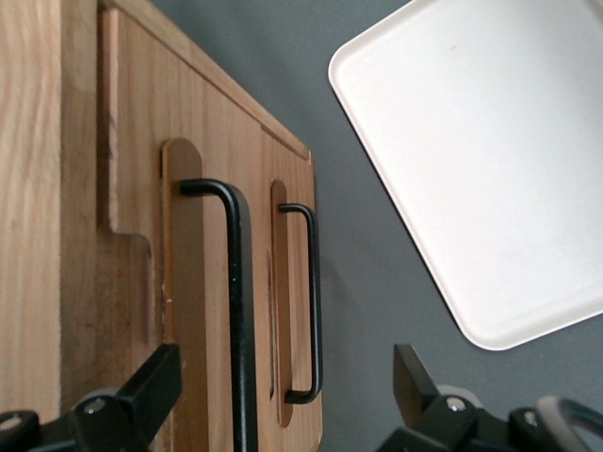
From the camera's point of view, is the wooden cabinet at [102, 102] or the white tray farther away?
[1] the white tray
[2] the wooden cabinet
1
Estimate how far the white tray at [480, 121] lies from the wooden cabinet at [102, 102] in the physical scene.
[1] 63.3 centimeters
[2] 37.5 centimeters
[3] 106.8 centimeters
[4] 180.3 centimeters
2
